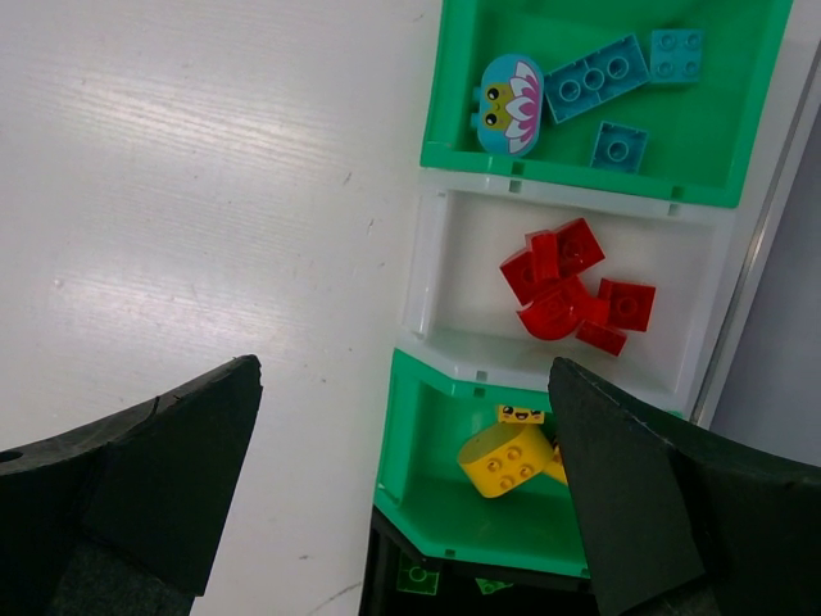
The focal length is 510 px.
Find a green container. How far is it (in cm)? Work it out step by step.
Pixel: (702, 125)
Endpoints: (437, 60), (762, 104)
Size in pixels = sqrt((762 - 437)^2 + (104 - 60)^2) = 328 px
Actual size ≈ 18.2 cm
Depth = focal length * actual size / size in pixels = 510 * 18.2 / 328 = 28.3 cm
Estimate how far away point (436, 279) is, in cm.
32.4
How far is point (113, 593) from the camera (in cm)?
8.2
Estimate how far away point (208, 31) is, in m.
0.338
